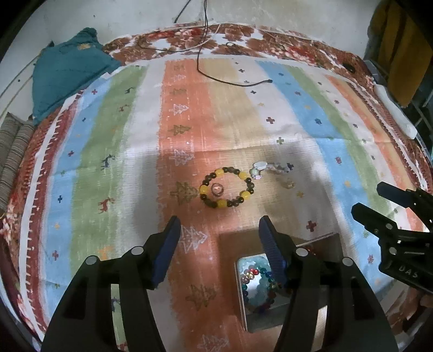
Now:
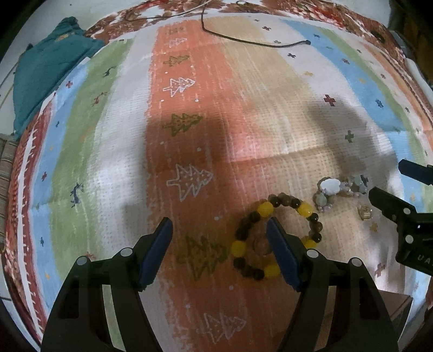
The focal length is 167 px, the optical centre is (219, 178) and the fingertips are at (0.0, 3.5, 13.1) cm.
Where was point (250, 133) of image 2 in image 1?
[216, 137]
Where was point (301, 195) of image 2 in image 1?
[241, 169]
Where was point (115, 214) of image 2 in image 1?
[135, 172]
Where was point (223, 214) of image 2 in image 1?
[197, 173]
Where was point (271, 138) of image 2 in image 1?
[227, 141]
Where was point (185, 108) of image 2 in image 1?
[181, 122]
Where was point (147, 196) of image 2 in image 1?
[157, 163]
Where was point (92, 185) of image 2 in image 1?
[121, 156]
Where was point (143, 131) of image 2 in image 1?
[156, 131]
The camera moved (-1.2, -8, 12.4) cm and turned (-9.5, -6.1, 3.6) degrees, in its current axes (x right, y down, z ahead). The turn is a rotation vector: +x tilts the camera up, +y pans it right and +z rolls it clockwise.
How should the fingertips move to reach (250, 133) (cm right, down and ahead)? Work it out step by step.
In image 1: (216, 137)
Lens distortion: small
With the camera's turn undone = (216, 137) rotated by (9.5, 6.1, -3.6) degrees = (231, 106)
Parallax in y = 106 - 133 = -27 px
Pixels from centre = 106 - 178 = -72 px
Depth = (focal length * move down - pixels from centre * move ahead) / parallax = (167 * (-8) - (-72) * 12.4) / (-27) = (-1336 - (-892.8)) / (-27) = -443.2 / (-27) = 16.4 cm
Right of the camera: about 3.2 cm
Down from the camera: about -4.6 cm
From the fingertips = (right, down, depth) - fingertips = (3.2, -4.6, 16.4) - (0.0, 3.5, 13.1) = (3.2, -8.1, 3.3) cm
Would the fingertips close on that exact spot? no
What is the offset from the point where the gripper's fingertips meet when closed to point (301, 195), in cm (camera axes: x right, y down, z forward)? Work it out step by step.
In image 1: (241, 169)
Lens distortion: small
With the camera's turn undone = (241, 169) rotated by (9.5, 6.1, -3.6) degrees = (259, 138)
Parallax in y = 138 - 195 = -57 px
Pixels from centre = 138 - 178 = -40 px
Depth = (focal length * move down - pixels from centre * move ahead) / parallax = (167 * (-8) - (-40) * 12.4) / (-57) = (-1336 - (-496)) / (-57) = -840 / (-57) = 14.7 cm
Right of the camera: about 7.9 cm
Down from the camera: about 1.7 cm
From the fingertips = (right, down, depth) - fingertips = (7.9, 1.7, 14.7) - (0.0, 3.5, 13.1) = (7.9, -1.8, 1.6) cm
Would the fingertips close on that exact spot? no
